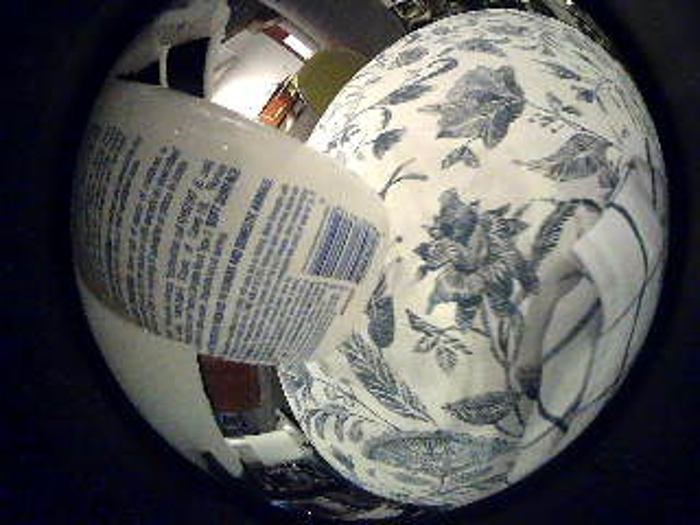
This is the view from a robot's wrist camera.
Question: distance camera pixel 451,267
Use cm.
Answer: roughly 9.0 cm

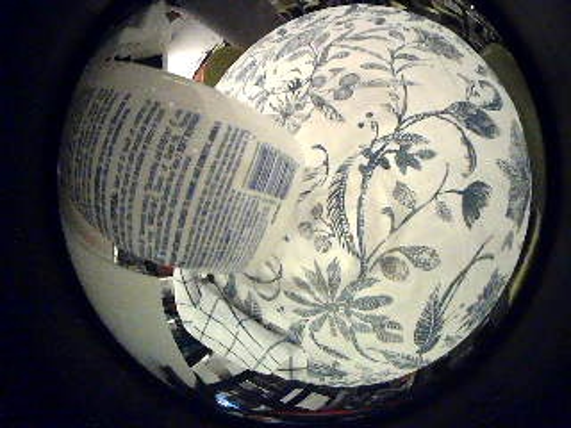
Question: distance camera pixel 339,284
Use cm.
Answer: roughly 9.5 cm

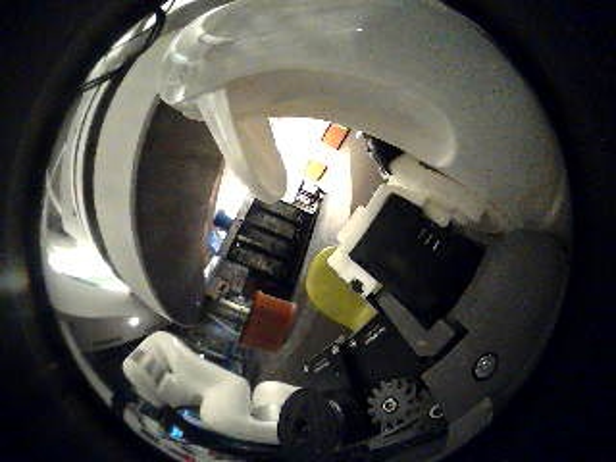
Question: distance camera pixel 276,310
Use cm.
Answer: roughly 245.5 cm

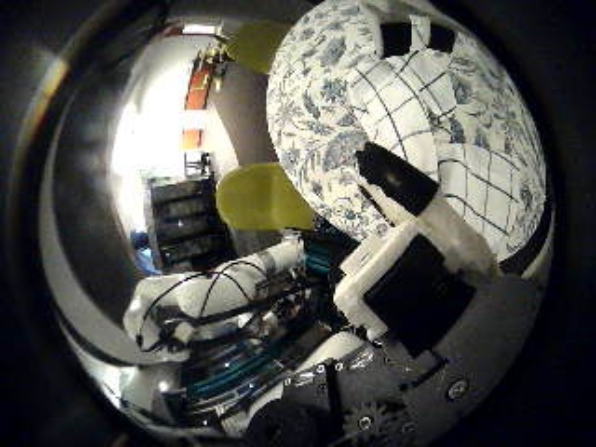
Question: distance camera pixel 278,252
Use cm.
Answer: roughly 51.2 cm

